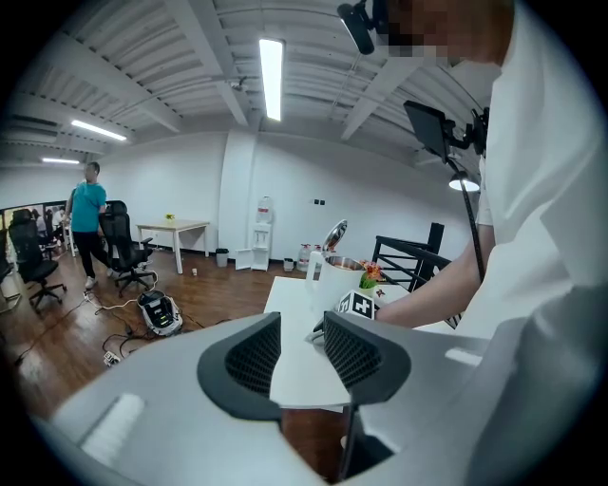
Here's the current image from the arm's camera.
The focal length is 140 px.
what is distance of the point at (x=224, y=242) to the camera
About 257.7 centimetres
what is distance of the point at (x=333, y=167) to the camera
About 265.2 centimetres
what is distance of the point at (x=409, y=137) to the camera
About 213.4 centimetres
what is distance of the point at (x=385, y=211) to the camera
About 291.5 centimetres
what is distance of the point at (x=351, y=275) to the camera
About 40.9 centimetres
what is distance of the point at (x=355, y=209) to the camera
About 287.1 centimetres
